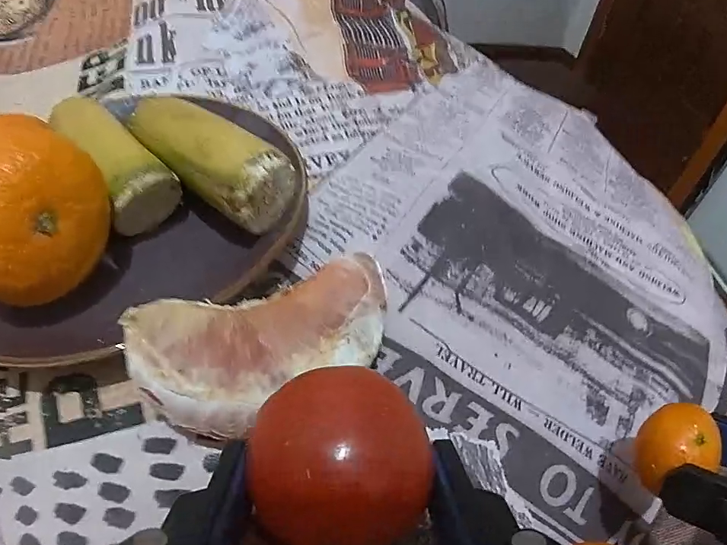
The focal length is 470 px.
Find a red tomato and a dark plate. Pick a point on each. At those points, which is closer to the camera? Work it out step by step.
Red tomato: at (339, 445), depth ≈ 9.8 cm
Dark plate: at (195, 256), depth ≈ 18.7 cm
Comparison: 9.8 < 18.7
Closer: red tomato
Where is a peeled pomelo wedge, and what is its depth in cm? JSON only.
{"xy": [203, 366], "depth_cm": 13.3}
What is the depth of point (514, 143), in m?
0.265
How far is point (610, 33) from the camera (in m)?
1.434
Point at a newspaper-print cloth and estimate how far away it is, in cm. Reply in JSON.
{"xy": [554, 307], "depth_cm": 20.1}
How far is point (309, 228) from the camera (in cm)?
20.6
